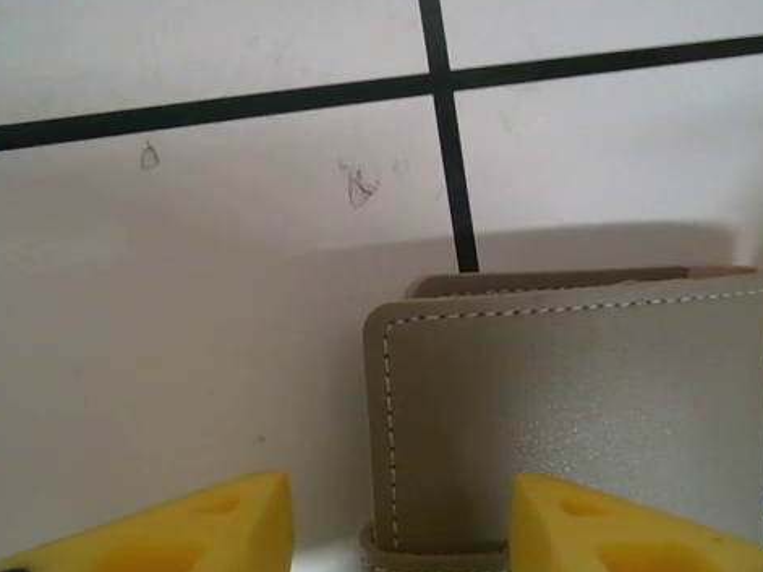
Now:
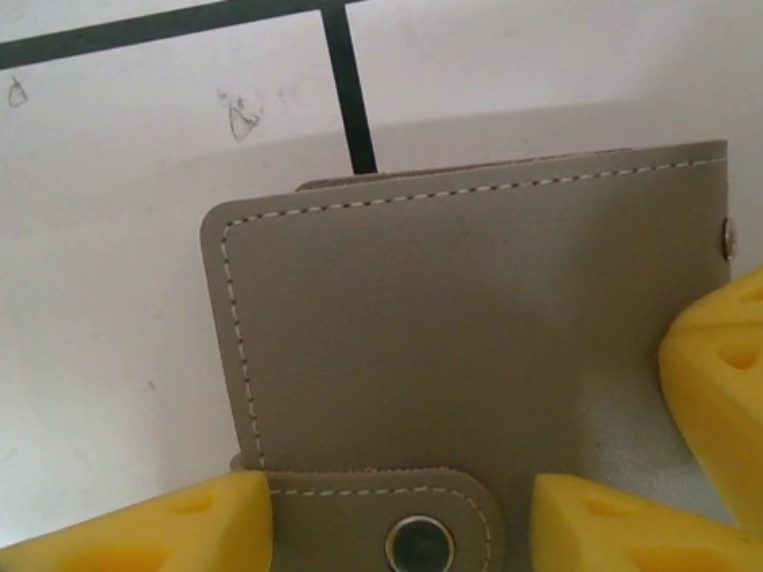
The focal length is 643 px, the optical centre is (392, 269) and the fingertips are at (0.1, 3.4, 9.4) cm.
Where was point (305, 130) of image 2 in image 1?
[415, 202]
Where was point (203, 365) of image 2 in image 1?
[323, 433]
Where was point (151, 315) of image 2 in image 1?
[265, 371]
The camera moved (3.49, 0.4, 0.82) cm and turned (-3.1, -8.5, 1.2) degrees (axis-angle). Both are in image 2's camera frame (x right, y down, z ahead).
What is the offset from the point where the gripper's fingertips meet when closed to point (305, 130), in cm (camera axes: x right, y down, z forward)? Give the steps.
Match in image 1: (415, 202)
Lens distortion: small
With the camera's turn undone = (415, 202) rotated by (3.1, 8.5, -1.2) degrees = (510, 164)
Parallax in x = 510 - 305 = 205 px
Pixels from centre = 510 - 392 = 118 px
Depth = (focal length * move right - pixels from centre * move ahead) / parallax = (643 * 3.49 - 118 * 0.82) / 205 = (2244.07 - 96.76) / 205 = 2147.31 / 205 = 10.5 cm
Right of the camera = (x - centre x) * depth / focal length = (305 - 392) * 10.5 / 643 = -1.4 cm
Down from the camera = (y - centre y) * depth / focal length = (130 - 269) * 10.5 / 643 = -2.3 cm
Offset = (right, down, depth) - fingertips = (-1.4, -2.3, 10.5) - (0.1, 3.4, 9.4) = (-1.5, -5.7, 1.1) cm
Is that point where the fingertips would close? no
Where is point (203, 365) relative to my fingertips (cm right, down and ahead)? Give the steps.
Match in image 1: (323, 433)
Lens distortion: small
With the camera's turn undone = (323, 433) rotated by (3.1, 8.5, -1.2) degrees = (422, 396)
Parallax in x = 422 - 203 = 219 px
Pixels from centre = 422 - 392 = 30 px
Depth = (focal length * move right - pixels from centre * move ahead) / parallax = (643 * 3.49 - 30 * 0.82) / 219 = (2244.07 - 24.6) / 219 = 2219.47 / 219 = 10.1 cm
Right of the camera = (x - centre x) * depth / focal length = (203 - 392) * 10.1 / 643 = -3.0 cm
Down from the camera = (y - centre y) * depth / focal length = (365 - 269) * 10.1 / 643 = 1.5 cm
Offset = (right, down, depth) - fingertips = (-3.0, 1.5, 10.1) - (0.1, 3.4, 9.4) = (-3.1, -1.9, 0.7) cm
Is that point where the fingertips would close? maybe
